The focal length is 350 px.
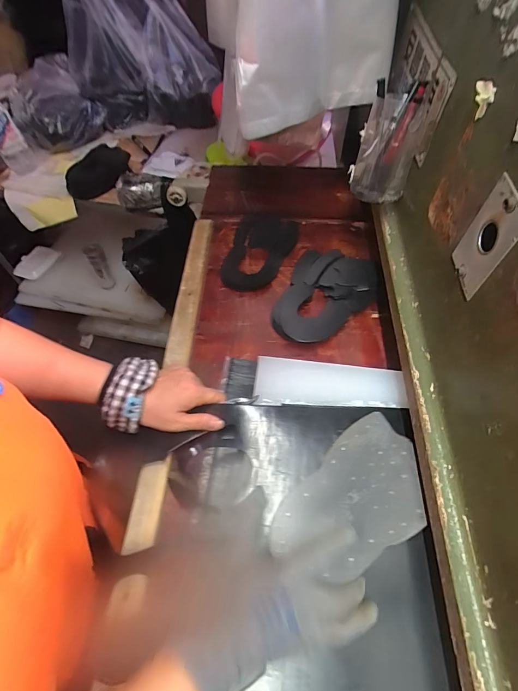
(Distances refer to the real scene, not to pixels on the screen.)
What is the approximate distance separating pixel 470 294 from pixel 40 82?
1375mm

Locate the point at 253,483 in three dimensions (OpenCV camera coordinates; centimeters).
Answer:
(-0.6, 15.5, 39.6)

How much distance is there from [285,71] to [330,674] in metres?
0.673

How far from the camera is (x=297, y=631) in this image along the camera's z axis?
0.910 feet

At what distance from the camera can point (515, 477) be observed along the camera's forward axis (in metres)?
0.262

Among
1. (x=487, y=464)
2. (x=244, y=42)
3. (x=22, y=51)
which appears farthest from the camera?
(x=22, y=51)

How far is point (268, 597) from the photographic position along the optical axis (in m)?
0.281

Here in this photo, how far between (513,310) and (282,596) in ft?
0.942

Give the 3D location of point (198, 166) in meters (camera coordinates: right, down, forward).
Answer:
(-0.183, -0.539, 1.065)

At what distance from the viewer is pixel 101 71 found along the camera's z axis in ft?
3.551

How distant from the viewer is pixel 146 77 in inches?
42.80

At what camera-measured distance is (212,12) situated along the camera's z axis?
45.8cm

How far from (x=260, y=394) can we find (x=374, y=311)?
0.807 ft

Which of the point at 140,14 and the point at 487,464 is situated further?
the point at 140,14

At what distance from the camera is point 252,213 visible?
69.9cm

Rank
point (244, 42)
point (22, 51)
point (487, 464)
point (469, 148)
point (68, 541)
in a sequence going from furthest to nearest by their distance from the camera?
point (22, 51)
point (244, 42)
point (469, 148)
point (487, 464)
point (68, 541)

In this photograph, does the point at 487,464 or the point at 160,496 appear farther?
the point at 160,496

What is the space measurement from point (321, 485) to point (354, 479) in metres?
0.035

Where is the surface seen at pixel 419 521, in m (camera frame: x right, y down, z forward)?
(0.160, 0.175, 0.352)

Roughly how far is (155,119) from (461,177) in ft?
3.770

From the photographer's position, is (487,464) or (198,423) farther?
(198,423)

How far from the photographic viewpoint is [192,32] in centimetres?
103.4

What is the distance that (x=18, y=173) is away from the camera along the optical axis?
1093mm
